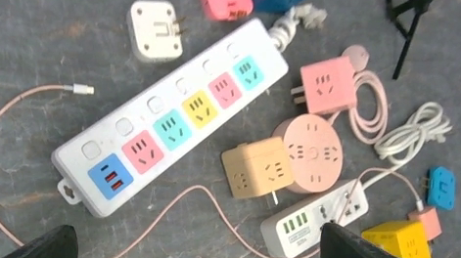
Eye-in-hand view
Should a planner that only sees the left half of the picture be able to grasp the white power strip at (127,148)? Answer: Yes.
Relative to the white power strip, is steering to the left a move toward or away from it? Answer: Toward.
